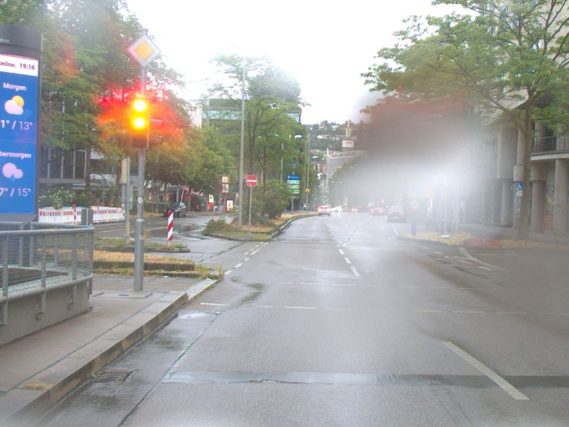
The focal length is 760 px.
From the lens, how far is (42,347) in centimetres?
785

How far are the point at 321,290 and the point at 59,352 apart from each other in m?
8.23

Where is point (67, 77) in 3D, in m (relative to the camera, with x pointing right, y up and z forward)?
(-14.18, 8.47, 50.69)

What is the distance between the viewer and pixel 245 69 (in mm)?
44502

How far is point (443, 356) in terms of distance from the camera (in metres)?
8.32

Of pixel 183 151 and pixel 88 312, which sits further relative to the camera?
pixel 183 151

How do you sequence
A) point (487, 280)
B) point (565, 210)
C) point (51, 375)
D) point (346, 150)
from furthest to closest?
point (565, 210)
point (346, 150)
point (487, 280)
point (51, 375)

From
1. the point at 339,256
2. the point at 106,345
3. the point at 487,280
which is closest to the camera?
the point at 106,345

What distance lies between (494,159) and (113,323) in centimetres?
6140

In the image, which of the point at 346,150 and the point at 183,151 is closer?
the point at 346,150

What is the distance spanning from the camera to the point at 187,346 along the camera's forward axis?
887 cm

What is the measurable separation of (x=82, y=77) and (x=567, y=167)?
33.9 metres

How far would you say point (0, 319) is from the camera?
757 centimetres

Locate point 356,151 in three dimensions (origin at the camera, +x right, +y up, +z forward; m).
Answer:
(3.99, 3.26, 41.91)

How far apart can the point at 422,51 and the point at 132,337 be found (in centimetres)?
2453

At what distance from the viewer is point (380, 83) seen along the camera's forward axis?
45772mm

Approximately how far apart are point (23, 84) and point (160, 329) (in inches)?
352

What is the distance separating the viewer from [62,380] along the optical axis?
21.3 feet

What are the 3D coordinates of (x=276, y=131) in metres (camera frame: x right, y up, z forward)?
(-0.55, 5.36, 52.56)

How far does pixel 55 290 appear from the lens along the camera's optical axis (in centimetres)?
898

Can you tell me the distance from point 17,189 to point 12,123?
136cm

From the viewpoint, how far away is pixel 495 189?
2859 inches
